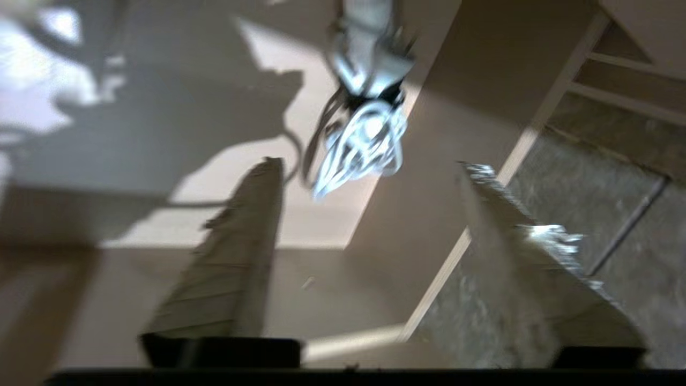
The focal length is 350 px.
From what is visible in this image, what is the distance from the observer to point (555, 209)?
12.50 inches
